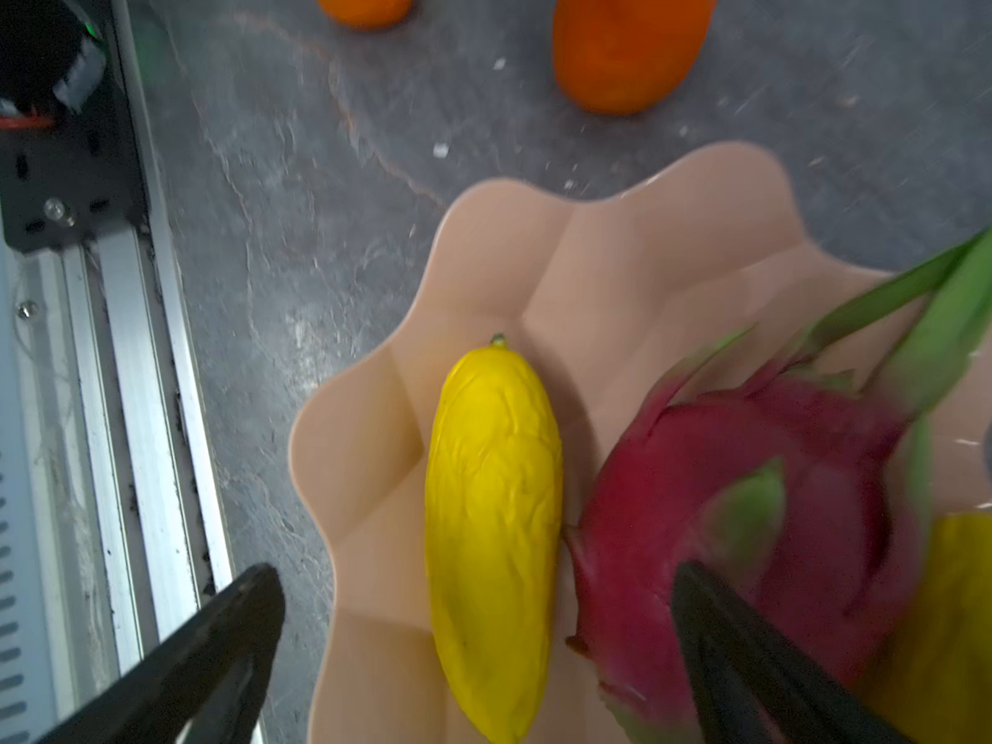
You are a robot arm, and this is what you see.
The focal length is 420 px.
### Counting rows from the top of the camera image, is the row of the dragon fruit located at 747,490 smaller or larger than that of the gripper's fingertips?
The row number is smaller for the dragon fruit located at 747,490.

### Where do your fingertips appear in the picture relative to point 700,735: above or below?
The fingertips appear above point 700,735 in the picture.

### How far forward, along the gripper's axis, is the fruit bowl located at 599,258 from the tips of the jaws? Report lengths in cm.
11.1 cm in the pointing direction.

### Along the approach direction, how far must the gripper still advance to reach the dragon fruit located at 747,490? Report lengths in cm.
The dragon fruit located at 747,490: 2.3 cm.

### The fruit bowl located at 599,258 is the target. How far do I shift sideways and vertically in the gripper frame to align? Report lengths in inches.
It's 2.1 in right and 1.7 in up in the gripper's frame.

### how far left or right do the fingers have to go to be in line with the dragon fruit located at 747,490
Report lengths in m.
From here, 0.074 m right.

